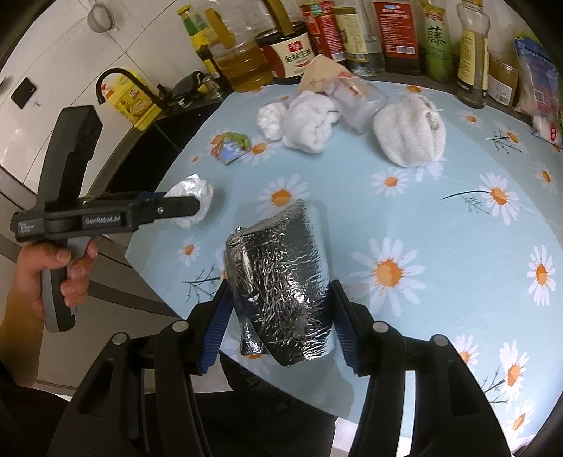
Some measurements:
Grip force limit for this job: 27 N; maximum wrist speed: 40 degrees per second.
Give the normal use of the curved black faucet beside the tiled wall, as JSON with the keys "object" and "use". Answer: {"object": "faucet", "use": "running water into a sink"}
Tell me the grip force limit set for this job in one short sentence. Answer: The grip force limit is 27 N.
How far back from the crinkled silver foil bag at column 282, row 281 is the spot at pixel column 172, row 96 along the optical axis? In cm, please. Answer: 46.1 centimeters
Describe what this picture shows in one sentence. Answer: Black gripper jaws hold a crinkled, shiny wrapper over a light blue daisy-patterned table with crumpled bags and a row of bottles at the back, while a person's hand at the left holds another black gripper.
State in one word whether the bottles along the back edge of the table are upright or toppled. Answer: Upright
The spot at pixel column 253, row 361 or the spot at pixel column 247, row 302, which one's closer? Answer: the spot at pixel column 247, row 302
